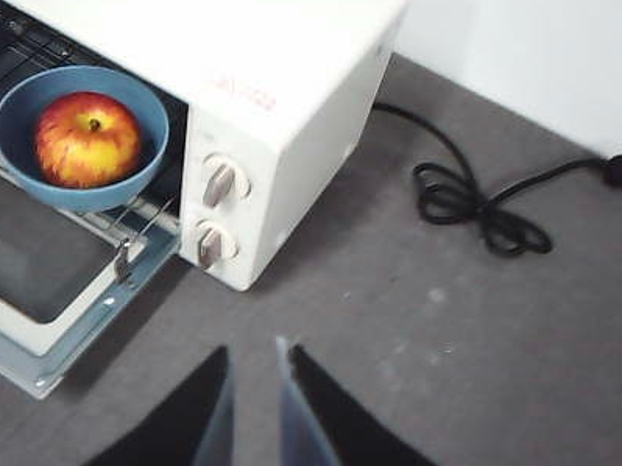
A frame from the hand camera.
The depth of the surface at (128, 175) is 47.8 centimeters.
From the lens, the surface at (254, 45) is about 45.6 centimeters away.
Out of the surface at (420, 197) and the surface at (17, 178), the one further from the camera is the surface at (420, 197).
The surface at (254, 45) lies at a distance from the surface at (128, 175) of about 12.3 centimeters.
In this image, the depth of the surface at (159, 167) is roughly 55.1 centimeters.
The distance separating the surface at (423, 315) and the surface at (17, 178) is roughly 35.0 centimeters.
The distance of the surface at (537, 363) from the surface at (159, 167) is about 35.5 centimeters.
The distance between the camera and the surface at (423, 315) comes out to 61.5 centimeters.
